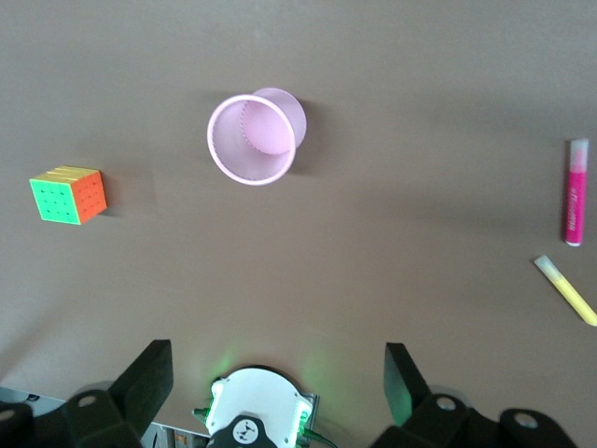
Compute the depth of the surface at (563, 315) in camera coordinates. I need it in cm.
49.2 centimetres
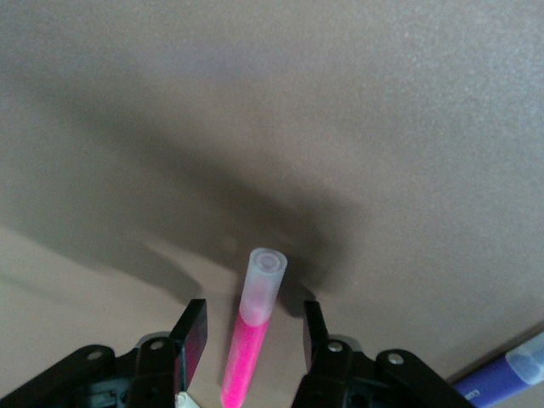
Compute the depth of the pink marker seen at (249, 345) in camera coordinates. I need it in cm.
15.7 centimetres
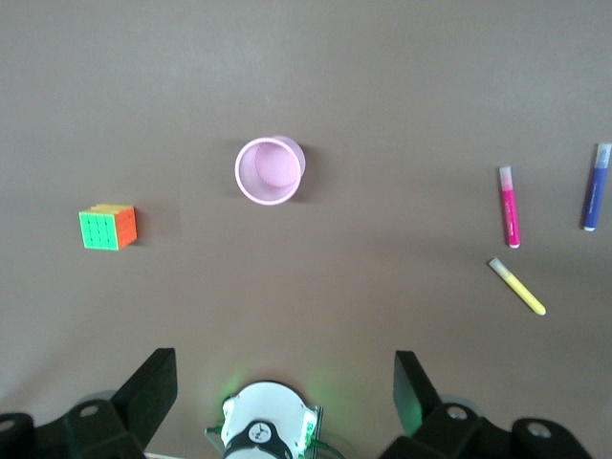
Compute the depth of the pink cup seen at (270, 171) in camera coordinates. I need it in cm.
58.5 centimetres
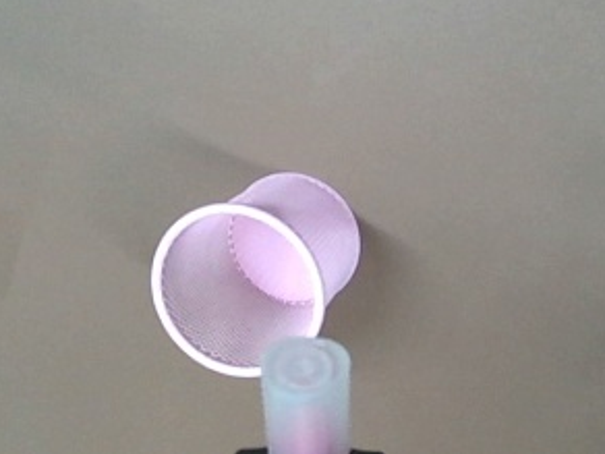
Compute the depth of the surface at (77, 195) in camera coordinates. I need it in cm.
52.1 centimetres
